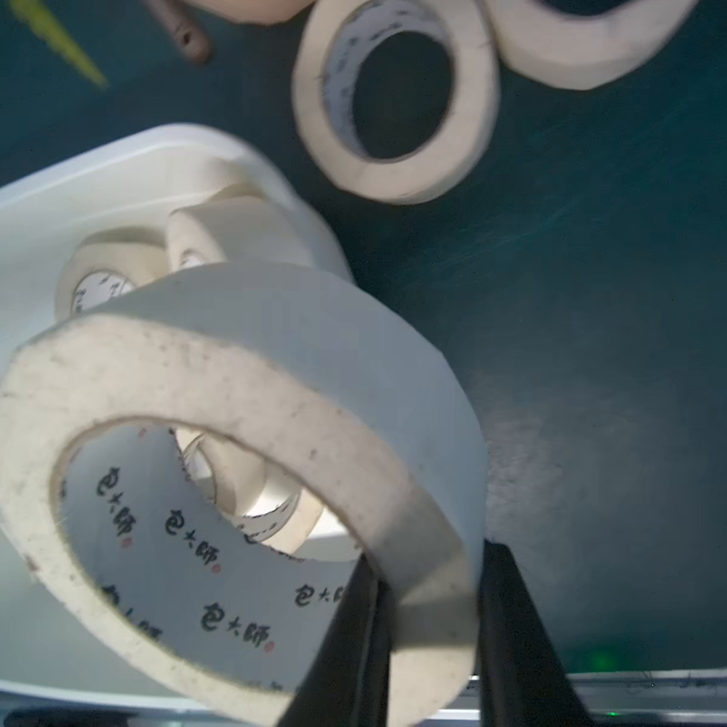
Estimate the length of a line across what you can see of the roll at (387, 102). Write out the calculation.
True span ≈ 12.1 cm
Edge pixels: (293, 102), (497, 102)
Span in pixels = 497 - 293 = 204 px
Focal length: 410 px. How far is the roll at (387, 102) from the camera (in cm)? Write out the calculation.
Depth = focal length · true span / span in pixels = 410 · 12.1 / 204 = 24.3 cm
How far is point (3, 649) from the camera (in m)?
0.365
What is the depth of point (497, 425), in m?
0.282
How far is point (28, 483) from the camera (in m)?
0.090
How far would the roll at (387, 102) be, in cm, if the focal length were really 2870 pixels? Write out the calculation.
Depth = focal length · true span / span in pixels = 2870 · 12.1 / 204 = 170.2 cm
